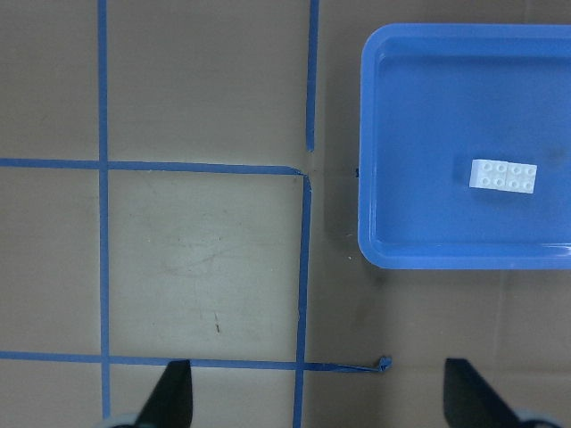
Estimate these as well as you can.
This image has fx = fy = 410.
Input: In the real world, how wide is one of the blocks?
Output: To fit around one of the blocks, the fingers should spread 3.3 centimetres.
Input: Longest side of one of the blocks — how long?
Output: The longest side of one of the blocks is approximately 7.0 centimetres.
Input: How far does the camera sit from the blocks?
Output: The camera sees the blocks at a depth of 46.3 centimetres.
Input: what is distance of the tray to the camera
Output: The camera sees the tray at a depth of 46.3 centimetres.
